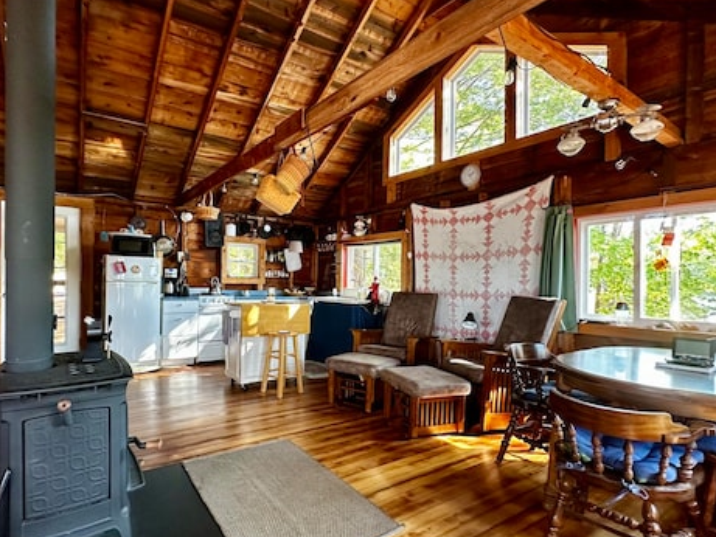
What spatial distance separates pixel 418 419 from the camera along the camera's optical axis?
10.4 ft

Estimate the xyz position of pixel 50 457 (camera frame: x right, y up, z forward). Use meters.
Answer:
(-1.23, -0.75, 1.43)

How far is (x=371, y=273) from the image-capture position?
6.25 metres

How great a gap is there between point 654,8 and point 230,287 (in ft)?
18.9

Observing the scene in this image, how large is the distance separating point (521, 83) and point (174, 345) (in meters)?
5.28

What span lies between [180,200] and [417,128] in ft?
11.7

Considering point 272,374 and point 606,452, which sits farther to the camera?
point 272,374

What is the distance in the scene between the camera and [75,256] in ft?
16.7

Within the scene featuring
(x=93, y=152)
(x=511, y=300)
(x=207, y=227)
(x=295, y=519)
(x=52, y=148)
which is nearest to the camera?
(x=52, y=148)

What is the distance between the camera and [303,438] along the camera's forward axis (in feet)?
9.88

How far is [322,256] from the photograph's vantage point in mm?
7013

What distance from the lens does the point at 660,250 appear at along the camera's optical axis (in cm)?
348

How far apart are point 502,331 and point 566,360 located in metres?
1.54

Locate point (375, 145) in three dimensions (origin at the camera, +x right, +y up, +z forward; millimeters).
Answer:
(212, 1856, 6106)

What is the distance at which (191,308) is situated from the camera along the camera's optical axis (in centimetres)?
540

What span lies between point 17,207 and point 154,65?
3.32 metres

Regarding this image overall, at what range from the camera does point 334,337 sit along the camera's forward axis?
509 centimetres

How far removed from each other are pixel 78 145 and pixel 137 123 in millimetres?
786

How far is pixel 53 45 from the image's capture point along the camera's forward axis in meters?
1.74

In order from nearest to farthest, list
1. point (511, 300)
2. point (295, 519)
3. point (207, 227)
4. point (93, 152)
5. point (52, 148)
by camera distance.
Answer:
point (52, 148) → point (295, 519) → point (511, 300) → point (93, 152) → point (207, 227)

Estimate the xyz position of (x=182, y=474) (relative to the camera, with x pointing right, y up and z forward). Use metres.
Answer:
(-1.13, -1.32, 2.38)

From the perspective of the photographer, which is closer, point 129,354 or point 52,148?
point 52,148
